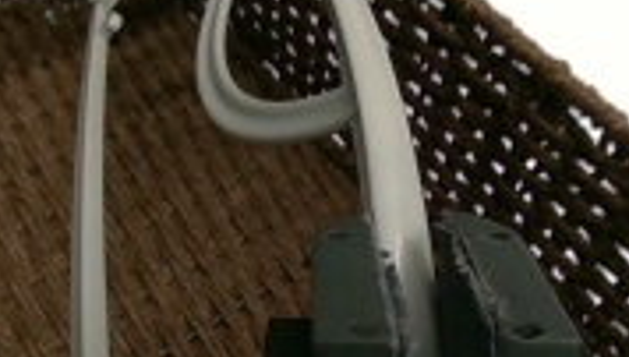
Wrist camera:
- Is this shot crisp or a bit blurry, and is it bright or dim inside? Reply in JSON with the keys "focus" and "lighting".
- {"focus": "a bit blurry", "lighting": "dim"}
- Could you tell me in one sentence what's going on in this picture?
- A dark two-jawed gripper is positioned around a pale, curved plastic piece that looks like part of a hanger, inside a brown woven basket.
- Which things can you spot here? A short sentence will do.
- I can see pale curved plastic pieces that look like hangers, a brown woven basket and dark gripper jaws.
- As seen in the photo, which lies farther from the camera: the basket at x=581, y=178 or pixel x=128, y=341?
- pixel x=128, y=341
